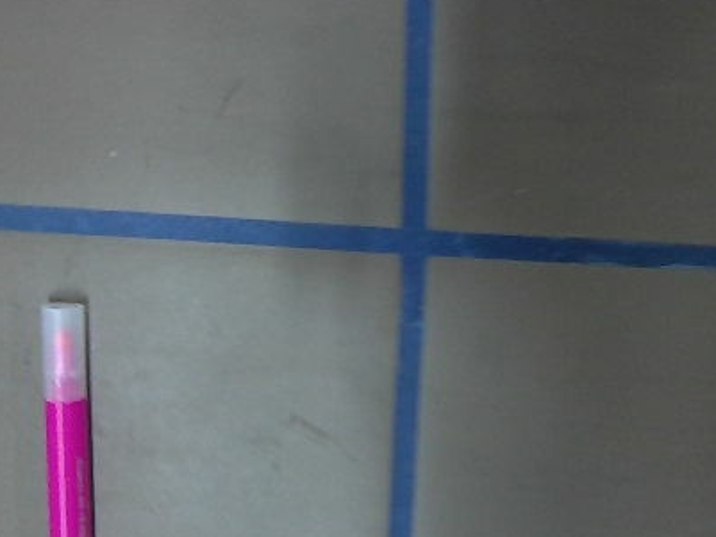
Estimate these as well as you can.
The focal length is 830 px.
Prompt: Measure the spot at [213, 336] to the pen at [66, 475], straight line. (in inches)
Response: 3.0 in

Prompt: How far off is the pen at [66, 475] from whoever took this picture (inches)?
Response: 11.8 in

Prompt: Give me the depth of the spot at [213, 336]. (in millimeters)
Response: 294 mm

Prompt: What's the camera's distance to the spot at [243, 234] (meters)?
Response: 0.287 m

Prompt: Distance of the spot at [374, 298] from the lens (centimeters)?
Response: 29.0 cm

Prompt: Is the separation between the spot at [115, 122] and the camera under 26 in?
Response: yep

